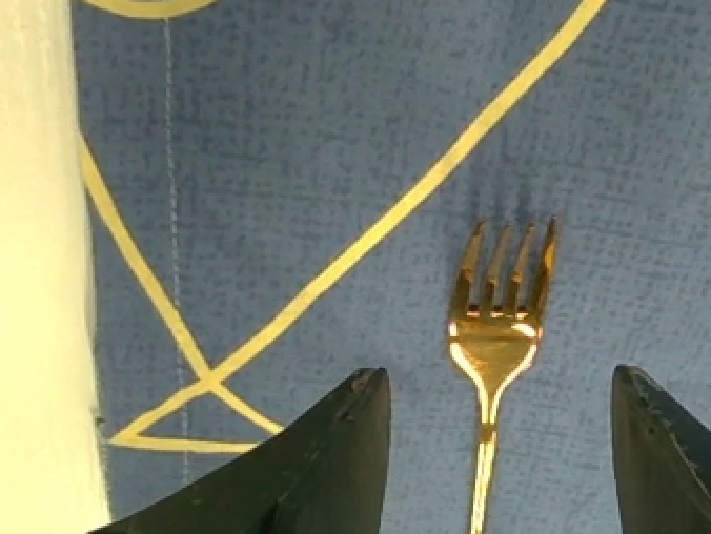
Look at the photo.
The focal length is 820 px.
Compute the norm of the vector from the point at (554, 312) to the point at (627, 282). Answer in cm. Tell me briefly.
Best guess: 1.9 cm.

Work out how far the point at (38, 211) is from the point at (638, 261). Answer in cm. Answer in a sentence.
I get 13.6 cm.

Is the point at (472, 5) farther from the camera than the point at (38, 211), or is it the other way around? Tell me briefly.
Probably the point at (38, 211).

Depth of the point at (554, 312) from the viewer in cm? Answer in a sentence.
I'd estimate 19.7 cm.

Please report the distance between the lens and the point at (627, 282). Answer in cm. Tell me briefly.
Around 19.1 cm.

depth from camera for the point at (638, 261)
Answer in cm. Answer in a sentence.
The depth is 18.8 cm.

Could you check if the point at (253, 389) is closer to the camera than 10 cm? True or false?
False

